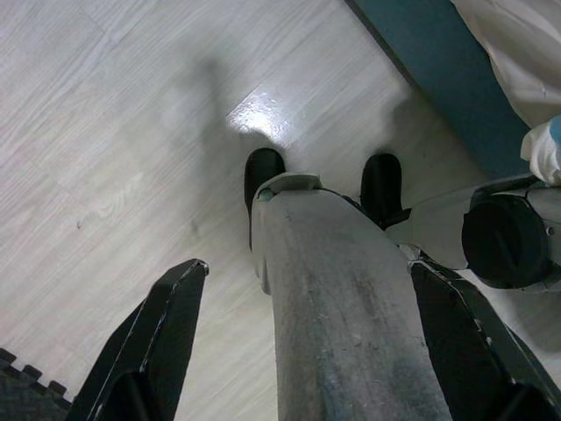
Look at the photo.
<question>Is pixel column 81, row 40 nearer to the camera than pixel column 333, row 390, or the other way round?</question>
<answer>pixel column 333, row 390</answer>
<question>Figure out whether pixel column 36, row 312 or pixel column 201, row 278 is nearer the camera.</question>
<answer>pixel column 201, row 278</answer>
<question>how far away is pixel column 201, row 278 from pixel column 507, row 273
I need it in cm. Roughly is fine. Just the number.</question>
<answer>28</answer>
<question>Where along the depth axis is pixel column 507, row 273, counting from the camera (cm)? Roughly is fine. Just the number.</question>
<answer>29</answer>
